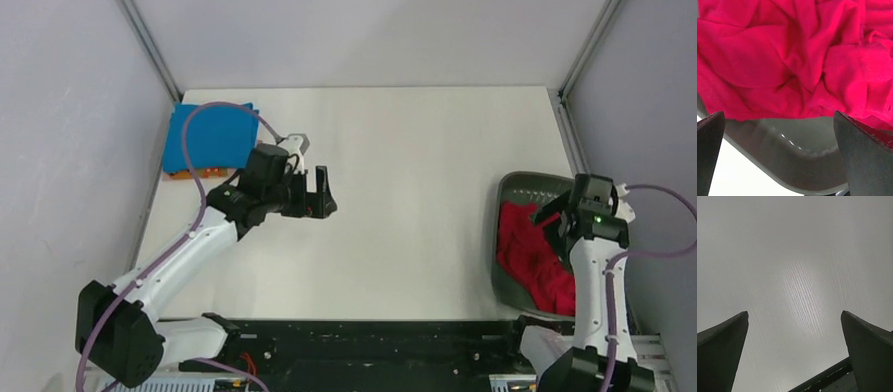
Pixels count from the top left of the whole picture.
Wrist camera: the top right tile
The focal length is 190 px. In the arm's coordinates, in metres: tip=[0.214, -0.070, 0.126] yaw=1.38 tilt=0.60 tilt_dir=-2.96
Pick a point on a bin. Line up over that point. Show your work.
Bin: at (783, 145)
Going straight down, the gripper lands at: (797, 83)
Gap right in the image ≈ -0.021 m
Gap up in the image ≈ -0.103 m
Image right, in the arm's axes = (cos(yaw), sin(yaw)) = (cos(1.38), sin(1.38)) = (0.190, 0.982)
Image up, in the arm's axes = (-sin(yaw), cos(yaw)) = (-0.982, 0.190)
Move = gap right × image right + gap up × image up = -0.021 × (0.190, 0.982) + (-0.103) × (-0.982, 0.190) = (0.097, -0.040) m
Goal = tip + move = (0.214, -0.070) + (0.097, -0.040) = (0.311, -0.110) m
Distance to move = √(0.097² + (-0.040)²) = 0.105 m
Lined up to begin with (within 0.02 m)? 0.105 ≥ 0.02, so no
